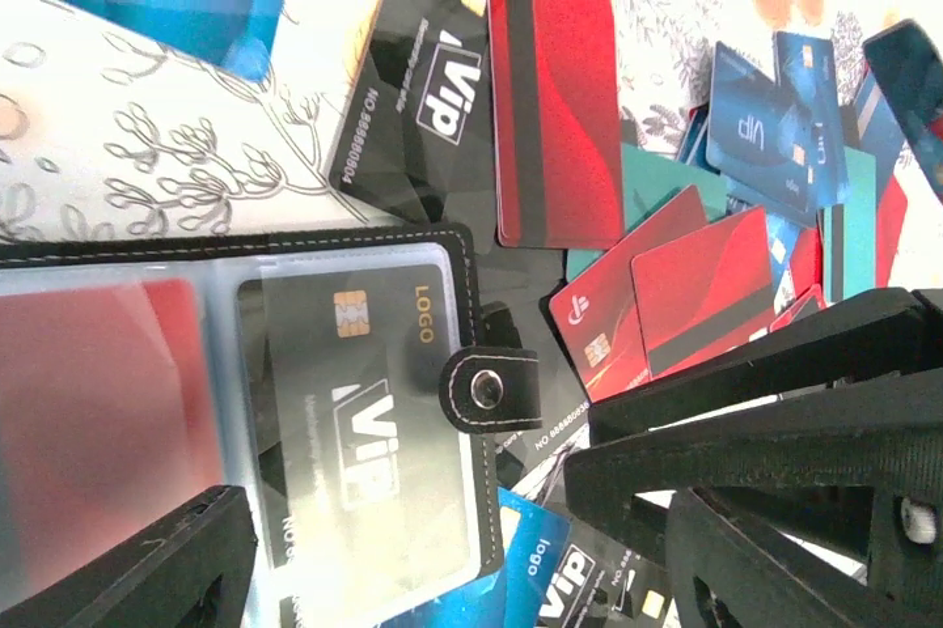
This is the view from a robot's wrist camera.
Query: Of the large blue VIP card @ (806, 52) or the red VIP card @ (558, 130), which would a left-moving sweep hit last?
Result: the red VIP card
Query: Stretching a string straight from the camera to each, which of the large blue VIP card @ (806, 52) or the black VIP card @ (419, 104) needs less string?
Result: the black VIP card
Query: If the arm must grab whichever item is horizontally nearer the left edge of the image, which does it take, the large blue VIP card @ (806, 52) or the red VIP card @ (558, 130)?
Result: the red VIP card
